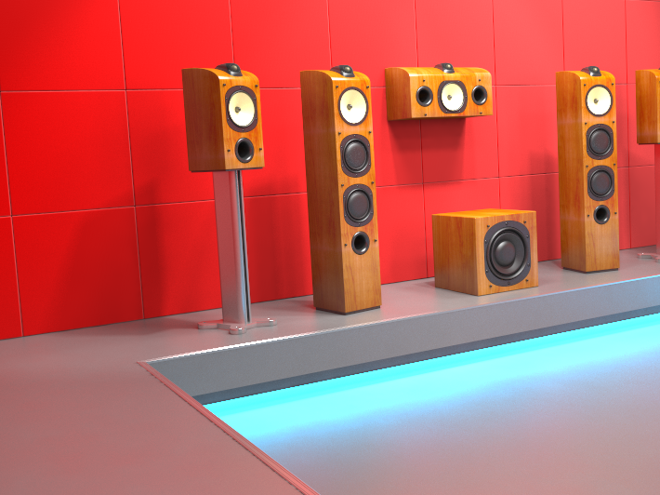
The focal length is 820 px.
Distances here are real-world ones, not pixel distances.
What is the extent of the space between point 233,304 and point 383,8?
1737 mm

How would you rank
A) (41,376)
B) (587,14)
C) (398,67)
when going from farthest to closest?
(587,14) → (398,67) → (41,376)

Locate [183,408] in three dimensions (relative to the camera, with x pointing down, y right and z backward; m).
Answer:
(0.45, -0.41, -2.33)

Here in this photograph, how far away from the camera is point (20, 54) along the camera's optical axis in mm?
3358

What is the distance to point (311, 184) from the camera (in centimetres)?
357

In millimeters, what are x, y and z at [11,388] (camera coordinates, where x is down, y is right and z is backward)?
(444, -1005, -2650)

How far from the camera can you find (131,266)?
3.63 meters

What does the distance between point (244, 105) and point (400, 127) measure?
117 centimetres

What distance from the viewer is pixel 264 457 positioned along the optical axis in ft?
6.23

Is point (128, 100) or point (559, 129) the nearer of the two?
point (128, 100)

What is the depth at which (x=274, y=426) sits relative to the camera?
289cm

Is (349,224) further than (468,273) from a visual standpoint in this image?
No

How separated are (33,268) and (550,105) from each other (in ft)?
9.48

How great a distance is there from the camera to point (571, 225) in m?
4.26

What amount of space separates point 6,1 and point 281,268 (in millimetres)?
1643

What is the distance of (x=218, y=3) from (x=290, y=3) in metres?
0.35

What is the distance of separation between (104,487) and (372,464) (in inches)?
36.6

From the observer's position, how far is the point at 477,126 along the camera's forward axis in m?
4.41

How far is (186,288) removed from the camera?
3.75 meters

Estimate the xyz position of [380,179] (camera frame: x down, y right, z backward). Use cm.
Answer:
(-35, 26, -417)

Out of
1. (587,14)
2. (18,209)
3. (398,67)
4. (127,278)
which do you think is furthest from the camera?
(587,14)

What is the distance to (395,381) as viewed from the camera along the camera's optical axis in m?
3.34

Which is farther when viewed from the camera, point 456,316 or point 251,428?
point 456,316
